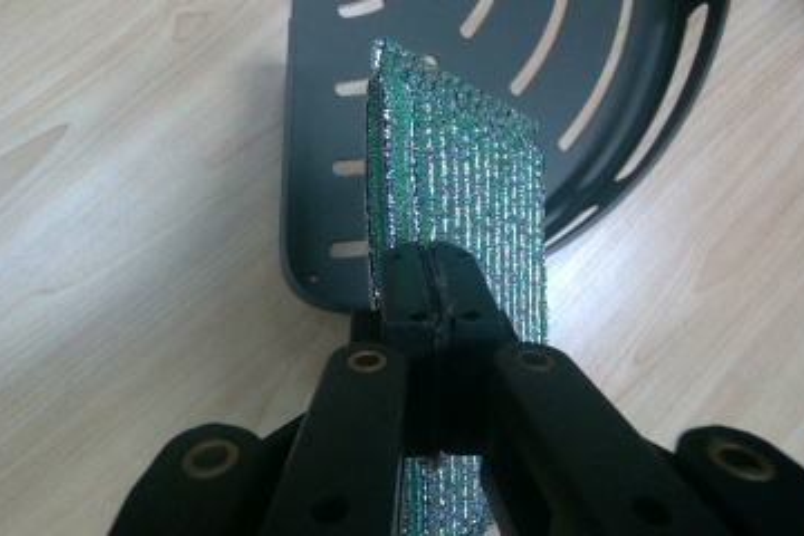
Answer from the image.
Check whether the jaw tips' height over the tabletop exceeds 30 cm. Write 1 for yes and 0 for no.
0
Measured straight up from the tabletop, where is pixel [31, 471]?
0.0 cm
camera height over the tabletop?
23.5 cm
